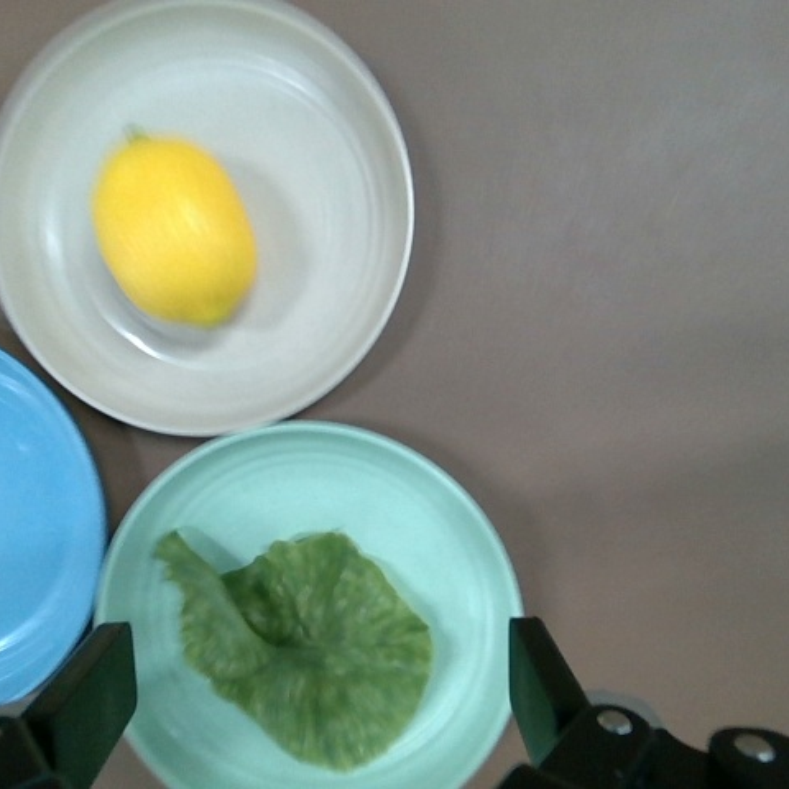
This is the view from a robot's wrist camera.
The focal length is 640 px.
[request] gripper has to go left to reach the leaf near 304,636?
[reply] Yes.
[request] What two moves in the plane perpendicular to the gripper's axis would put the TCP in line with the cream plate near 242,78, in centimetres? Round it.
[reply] The alignment correction needed for the cream plate near 242,78 in gripper coordinates is 4 cm to the left and 19 cm up.
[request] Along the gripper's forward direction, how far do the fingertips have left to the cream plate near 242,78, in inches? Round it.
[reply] The cream plate near 242,78 lies ahead of the gripper tips, along the gripper axis, by 6 in.
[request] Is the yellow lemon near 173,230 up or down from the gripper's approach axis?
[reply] In the end effector's frame, pointing straight at the yellow lemon near 173,230 requires the gripper to move up.
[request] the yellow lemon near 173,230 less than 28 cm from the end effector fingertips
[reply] Yes.
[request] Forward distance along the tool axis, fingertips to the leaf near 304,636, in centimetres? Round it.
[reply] Counting only the direction the gripper points, the leaf near 304,636 is ahead of the jaw tips by 12 cm.
